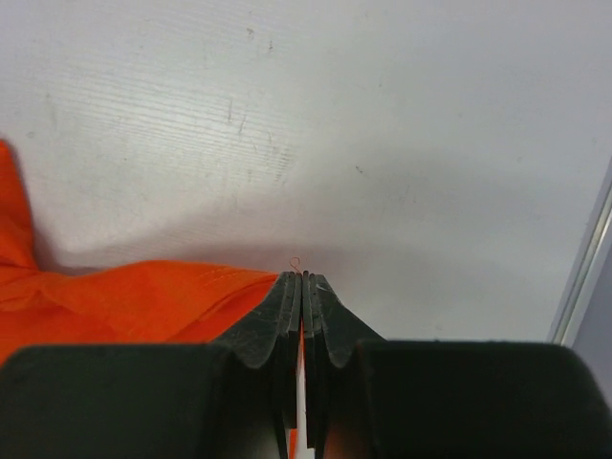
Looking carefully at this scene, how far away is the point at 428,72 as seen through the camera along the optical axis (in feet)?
0.850

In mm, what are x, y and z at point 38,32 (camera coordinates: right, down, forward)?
(-179, -132, 251)

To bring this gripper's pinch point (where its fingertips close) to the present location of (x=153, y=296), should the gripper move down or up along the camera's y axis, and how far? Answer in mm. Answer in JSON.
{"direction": "down", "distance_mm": 29}

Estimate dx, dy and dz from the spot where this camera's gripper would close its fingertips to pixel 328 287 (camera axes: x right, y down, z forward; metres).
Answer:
(0.011, 0.001, -0.026)

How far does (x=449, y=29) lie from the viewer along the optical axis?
0.255m

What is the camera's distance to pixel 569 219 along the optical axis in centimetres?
27.9

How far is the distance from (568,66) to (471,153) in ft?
0.289

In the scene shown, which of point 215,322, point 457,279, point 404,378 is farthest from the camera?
point 457,279

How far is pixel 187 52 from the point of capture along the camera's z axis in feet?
0.835

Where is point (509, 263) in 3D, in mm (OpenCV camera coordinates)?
(155, 27, 283)

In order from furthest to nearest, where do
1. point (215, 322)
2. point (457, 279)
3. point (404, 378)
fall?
1. point (457, 279)
2. point (215, 322)
3. point (404, 378)

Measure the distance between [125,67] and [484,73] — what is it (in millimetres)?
248

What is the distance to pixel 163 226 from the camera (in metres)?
0.274

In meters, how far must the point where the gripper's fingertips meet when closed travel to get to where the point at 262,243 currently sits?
0.131

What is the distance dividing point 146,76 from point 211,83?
0.045 meters

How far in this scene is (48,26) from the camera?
0.823 ft

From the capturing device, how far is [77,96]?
0.258 metres

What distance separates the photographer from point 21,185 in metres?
0.267

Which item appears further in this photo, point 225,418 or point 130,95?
point 130,95

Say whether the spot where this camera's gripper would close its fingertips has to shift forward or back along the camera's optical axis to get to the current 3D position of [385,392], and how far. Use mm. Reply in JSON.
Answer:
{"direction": "back", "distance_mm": 114}

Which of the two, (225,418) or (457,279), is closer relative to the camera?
(225,418)

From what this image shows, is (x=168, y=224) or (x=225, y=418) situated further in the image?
(x=168, y=224)

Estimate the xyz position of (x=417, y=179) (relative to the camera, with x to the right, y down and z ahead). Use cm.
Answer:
(8.2, -3.5, 27.1)

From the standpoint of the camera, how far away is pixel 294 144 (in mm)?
266

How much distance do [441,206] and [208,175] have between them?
170 millimetres

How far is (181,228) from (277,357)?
0.734 feet

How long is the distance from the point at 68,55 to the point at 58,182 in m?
0.087
